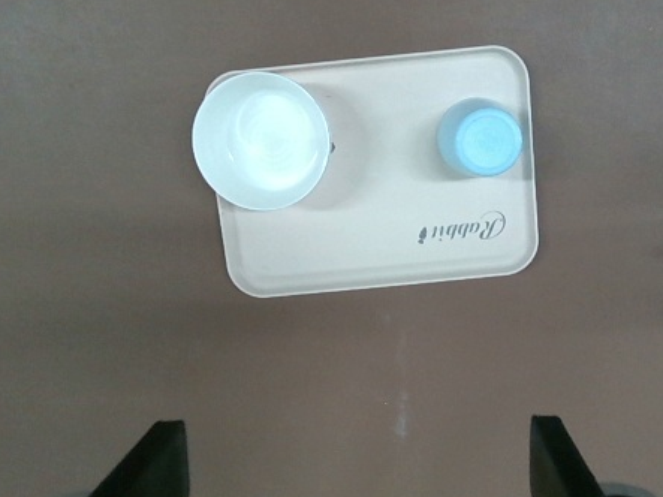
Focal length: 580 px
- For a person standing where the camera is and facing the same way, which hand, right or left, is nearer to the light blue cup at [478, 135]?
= right
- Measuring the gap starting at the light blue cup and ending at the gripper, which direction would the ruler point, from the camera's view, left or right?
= left
